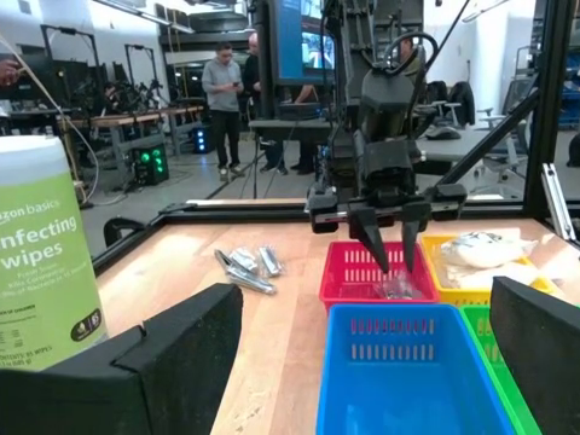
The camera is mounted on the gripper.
> In the frame, which way do you look from the green canister to find the blue basket at (406,382): down or up?
A: down
B: up
A
> Must the blue basket at (406,382) travel right to line up horizontally with the gripper, which stays where it is?
A: Yes
B: No
B
> To put the red basket at (353,273) where the green canister is, should it go right or left in the photo?
A: right
B: left
B
> Along the camera's depth axis, is the blue basket at (406,382) closer or farther than the red basket at (353,273)?
A: closer
B: farther
A
